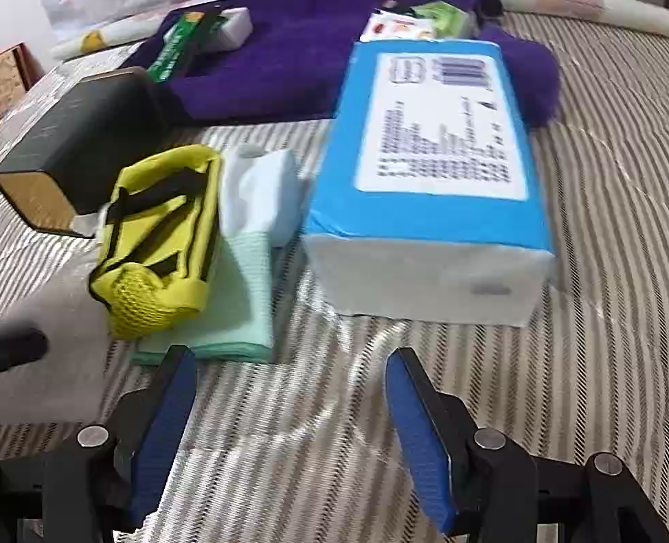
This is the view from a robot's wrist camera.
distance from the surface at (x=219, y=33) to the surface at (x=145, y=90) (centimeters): 13.7
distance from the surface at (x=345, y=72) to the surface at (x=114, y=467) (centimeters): 25.1
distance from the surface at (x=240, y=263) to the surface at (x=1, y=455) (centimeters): 17.6
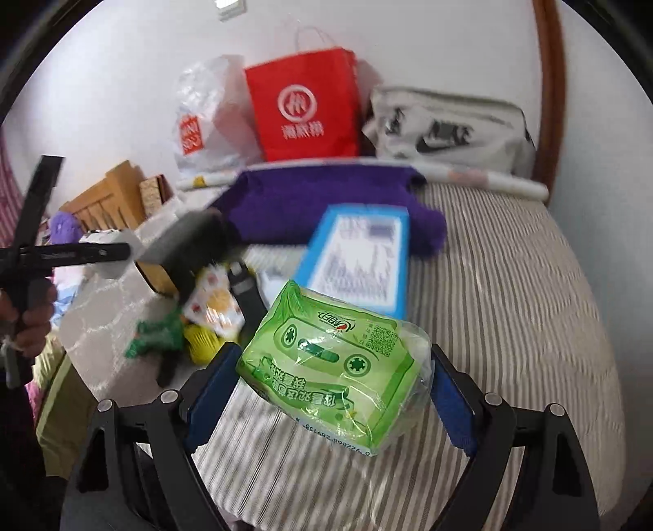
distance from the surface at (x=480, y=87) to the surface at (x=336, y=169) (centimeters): 43.0
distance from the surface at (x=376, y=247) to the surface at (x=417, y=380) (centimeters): 14.3
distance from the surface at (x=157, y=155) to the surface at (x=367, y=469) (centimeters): 108.6
